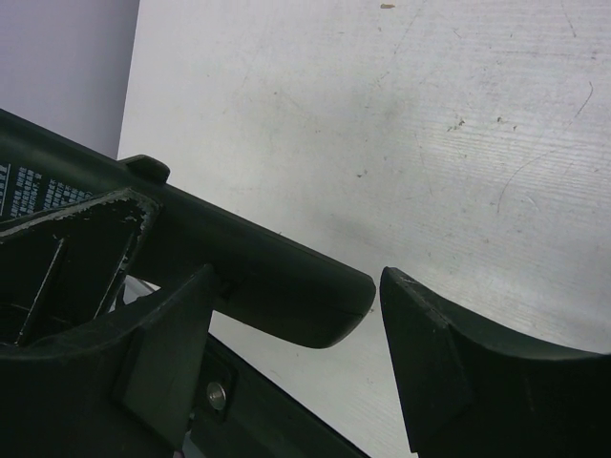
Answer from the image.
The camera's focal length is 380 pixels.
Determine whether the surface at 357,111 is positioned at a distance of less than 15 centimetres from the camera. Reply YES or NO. NO.
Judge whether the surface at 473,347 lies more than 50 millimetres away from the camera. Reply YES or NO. YES.
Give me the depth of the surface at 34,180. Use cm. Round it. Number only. 14
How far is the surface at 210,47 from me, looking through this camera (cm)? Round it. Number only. 42
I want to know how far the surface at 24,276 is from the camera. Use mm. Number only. 140
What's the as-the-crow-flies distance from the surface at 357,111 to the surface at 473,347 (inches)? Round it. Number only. 10
